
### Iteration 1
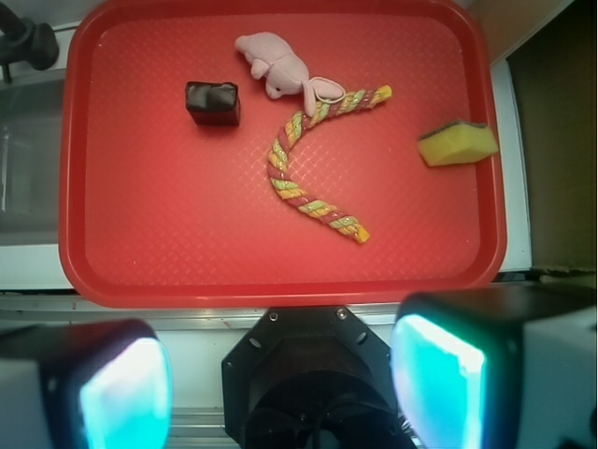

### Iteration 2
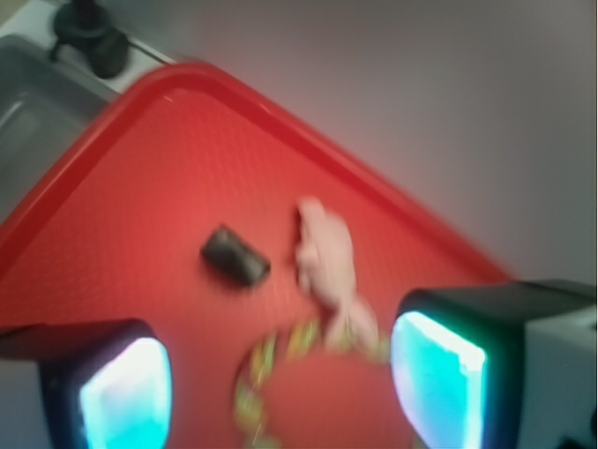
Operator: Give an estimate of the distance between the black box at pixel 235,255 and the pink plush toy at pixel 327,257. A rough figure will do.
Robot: about 69 millimeters
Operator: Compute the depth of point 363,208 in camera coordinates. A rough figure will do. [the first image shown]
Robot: about 285 millimeters
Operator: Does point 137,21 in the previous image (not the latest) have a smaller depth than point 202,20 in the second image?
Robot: no
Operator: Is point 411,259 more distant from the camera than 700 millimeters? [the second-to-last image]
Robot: no
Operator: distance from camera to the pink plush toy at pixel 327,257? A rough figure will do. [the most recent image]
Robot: about 224 millimeters
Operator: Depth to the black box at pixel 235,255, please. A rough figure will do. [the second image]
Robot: about 192 millimeters
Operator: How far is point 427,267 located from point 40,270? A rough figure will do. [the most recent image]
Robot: about 298 millimeters
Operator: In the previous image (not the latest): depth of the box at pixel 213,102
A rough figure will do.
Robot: about 243 millimeters
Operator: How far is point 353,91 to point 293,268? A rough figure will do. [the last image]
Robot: about 141 millimeters
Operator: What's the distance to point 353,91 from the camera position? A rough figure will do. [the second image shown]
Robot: about 226 millimeters
